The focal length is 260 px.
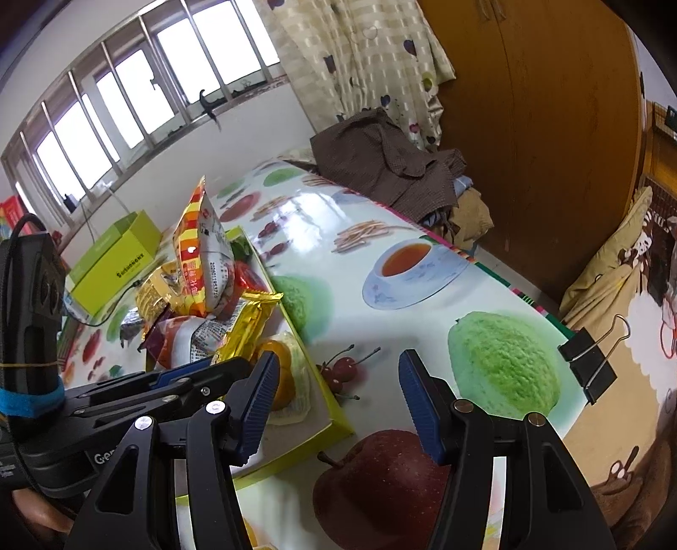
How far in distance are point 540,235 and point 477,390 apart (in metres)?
0.816

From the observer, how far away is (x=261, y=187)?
47.1 cm

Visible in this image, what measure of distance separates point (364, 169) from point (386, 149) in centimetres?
8.5

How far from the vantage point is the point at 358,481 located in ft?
0.388

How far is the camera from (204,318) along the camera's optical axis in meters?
0.177

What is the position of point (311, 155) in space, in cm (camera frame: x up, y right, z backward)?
(40.7, -8.2, -72.8)

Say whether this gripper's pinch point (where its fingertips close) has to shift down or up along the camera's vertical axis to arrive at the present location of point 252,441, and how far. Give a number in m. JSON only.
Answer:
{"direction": "down", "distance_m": 0.019}

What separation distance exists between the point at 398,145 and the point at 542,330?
66.6 centimetres

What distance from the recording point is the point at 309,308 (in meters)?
0.223

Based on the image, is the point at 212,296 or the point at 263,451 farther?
the point at 212,296

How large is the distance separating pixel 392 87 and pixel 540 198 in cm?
57.1

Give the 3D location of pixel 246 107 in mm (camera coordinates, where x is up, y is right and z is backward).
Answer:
(533, -270, -599)

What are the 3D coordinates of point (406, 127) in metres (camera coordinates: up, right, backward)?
(0.541, 0.232, -0.737)

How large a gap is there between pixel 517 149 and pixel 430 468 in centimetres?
82.9

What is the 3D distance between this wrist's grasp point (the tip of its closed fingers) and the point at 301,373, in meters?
0.055

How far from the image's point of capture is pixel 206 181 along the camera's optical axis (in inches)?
26.67

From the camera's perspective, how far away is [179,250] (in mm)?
179

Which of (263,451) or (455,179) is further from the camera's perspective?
(455,179)

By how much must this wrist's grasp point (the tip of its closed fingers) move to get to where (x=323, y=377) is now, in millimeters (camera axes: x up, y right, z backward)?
(-25, -11, -45)

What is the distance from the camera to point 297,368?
17.6 cm

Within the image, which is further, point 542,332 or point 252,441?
point 542,332

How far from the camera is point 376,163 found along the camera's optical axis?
664 mm

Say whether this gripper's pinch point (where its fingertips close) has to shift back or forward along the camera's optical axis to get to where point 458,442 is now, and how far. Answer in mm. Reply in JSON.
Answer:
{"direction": "back", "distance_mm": 68}

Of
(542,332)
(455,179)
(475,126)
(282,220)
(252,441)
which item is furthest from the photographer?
(475,126)

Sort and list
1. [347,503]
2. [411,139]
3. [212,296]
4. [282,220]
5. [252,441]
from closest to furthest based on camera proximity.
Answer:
[252,441] → [347,503] → [212,296] → [282,220] → [411,139]

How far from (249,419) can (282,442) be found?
0.288ft

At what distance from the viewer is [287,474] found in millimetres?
135
